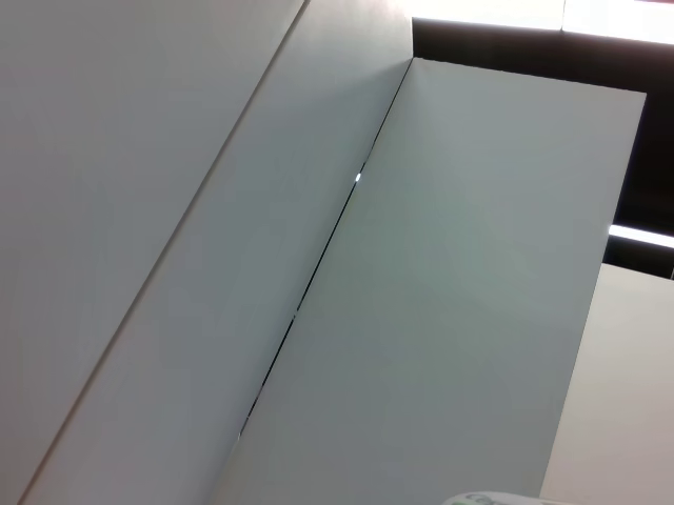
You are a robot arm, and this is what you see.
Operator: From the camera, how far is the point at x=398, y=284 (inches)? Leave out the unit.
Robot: 38.1
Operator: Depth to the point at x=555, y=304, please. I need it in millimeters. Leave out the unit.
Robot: 911
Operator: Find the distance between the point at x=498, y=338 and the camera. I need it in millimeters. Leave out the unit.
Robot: 902
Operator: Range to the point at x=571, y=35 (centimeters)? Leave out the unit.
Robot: 278.5
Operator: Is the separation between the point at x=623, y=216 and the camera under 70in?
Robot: no
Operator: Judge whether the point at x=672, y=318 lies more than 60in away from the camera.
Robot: yes
